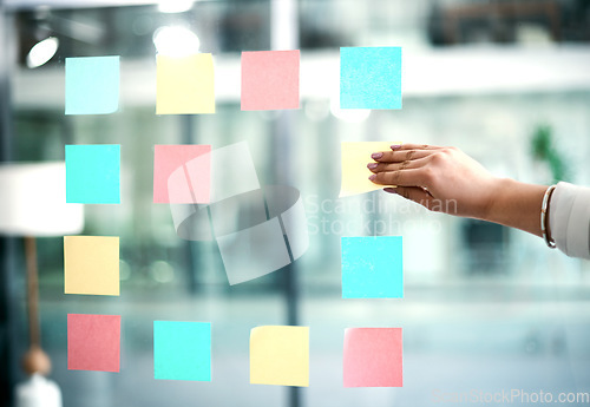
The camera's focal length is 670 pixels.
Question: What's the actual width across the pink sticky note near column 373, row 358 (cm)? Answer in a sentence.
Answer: The real width of the pink sticky note near column 373, row 358 is roughly 7.5 cm.

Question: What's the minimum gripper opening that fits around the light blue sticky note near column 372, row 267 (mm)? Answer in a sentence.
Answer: The true width of the light blue sticky note near column 372, row 267 is 78 mm.

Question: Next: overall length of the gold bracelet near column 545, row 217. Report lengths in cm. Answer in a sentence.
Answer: Taking its longest dimension, the gold bracelet near column 545, row 217 measures about 6.3 cm.

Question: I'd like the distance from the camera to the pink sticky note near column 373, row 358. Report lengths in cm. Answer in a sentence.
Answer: The pink sticky note near column 373, row 358 sits 86.4 cm from the camera.

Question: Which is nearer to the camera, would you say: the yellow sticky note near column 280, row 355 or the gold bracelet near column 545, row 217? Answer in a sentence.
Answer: Between the yellow sticky note near column 280, row 355 and the gold bracelet near column 545, row 217, the one that comes first in depth is the gold bracelet.

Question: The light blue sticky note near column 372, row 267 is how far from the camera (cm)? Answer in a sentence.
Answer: The z-distance from the camera to the light blue sticky note near column 372, row 267 is 85.5 cm.

